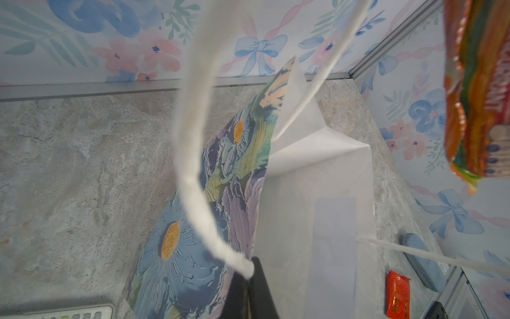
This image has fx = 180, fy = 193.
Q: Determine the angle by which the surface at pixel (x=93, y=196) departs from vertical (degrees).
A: About 90 degrees.
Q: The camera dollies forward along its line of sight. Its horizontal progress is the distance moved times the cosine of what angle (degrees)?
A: About 58 degrees.
